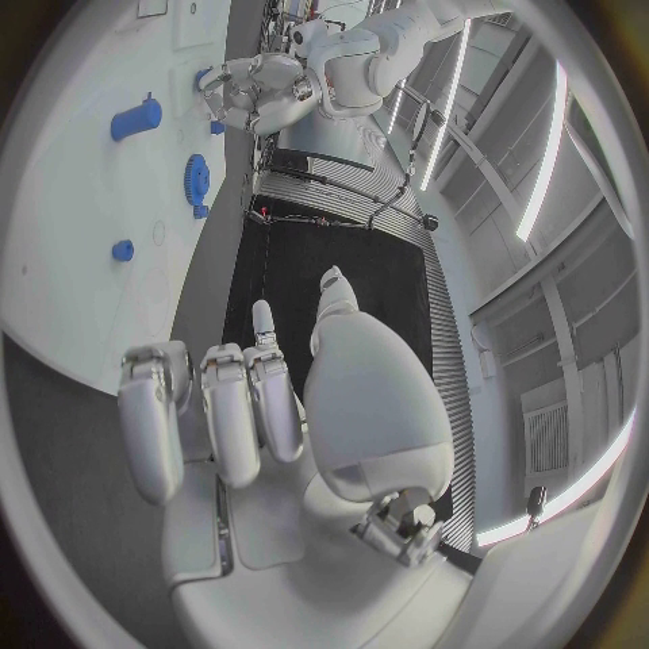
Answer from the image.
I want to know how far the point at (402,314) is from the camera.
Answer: 1.3 m, roughly.
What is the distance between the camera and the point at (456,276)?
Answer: 1.9 m from the camera.
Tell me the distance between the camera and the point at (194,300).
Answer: Maybe 0.3 m.
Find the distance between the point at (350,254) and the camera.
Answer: The point at (350,254) sits about 1.2 m away.
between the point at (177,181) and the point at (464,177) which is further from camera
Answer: The point at (464,177), it's more distant.
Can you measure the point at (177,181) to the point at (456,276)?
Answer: About 2.6 m, straight-line.
